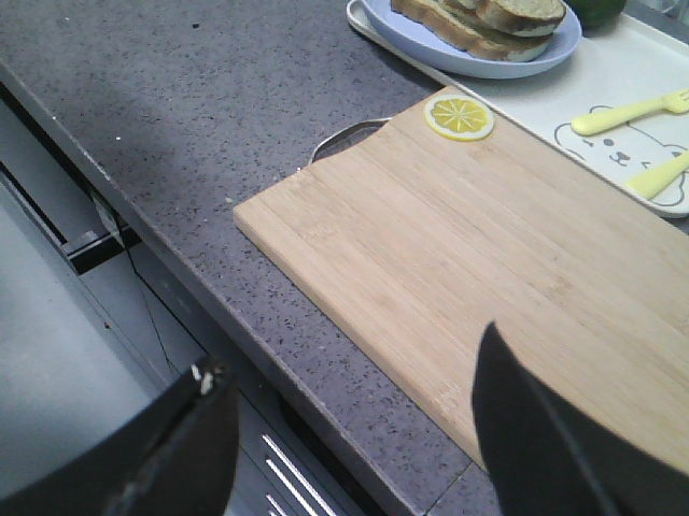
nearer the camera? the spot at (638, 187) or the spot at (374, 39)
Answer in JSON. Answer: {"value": "spot at (638, 187)"}
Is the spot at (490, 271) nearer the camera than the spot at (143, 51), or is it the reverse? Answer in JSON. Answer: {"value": "spot at (490, 271)"}
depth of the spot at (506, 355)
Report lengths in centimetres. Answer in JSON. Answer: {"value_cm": 10.9}
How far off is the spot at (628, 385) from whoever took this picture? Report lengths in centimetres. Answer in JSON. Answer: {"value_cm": 30.4}
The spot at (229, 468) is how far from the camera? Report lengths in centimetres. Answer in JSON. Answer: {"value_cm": 10.9}
